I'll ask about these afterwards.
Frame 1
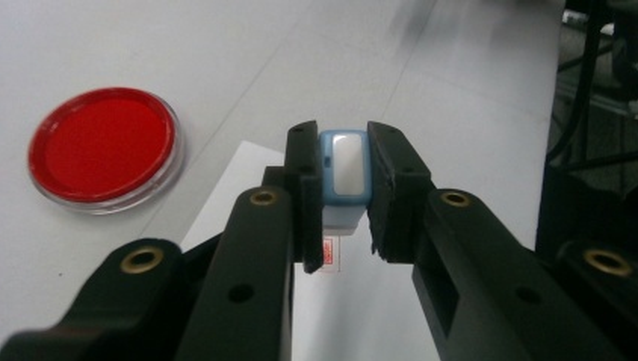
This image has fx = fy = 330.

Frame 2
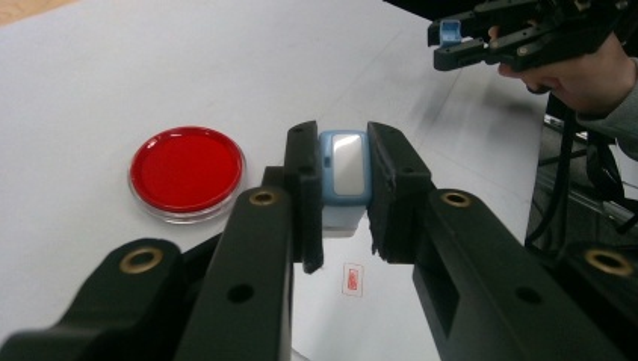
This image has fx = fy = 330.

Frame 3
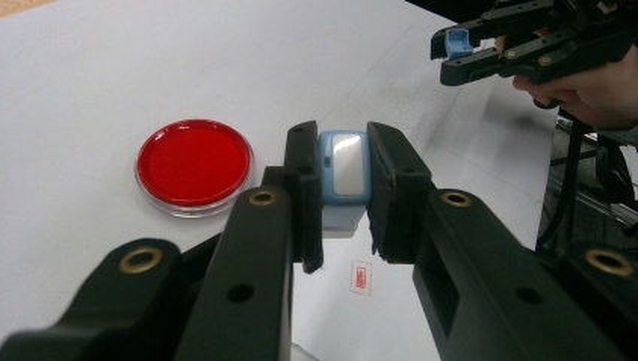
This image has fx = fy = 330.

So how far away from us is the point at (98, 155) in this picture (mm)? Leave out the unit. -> 233
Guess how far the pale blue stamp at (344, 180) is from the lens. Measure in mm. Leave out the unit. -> 103
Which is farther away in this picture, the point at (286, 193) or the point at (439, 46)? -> point at (439, 46)
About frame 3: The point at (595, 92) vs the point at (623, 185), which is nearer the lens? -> point at (595, 92)
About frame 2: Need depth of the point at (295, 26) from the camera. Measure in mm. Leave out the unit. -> 394
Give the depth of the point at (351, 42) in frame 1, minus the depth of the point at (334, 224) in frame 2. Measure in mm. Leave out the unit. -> 135
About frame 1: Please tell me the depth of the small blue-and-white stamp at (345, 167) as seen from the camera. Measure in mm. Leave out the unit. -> 105
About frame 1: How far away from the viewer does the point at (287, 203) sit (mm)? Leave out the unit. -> 79
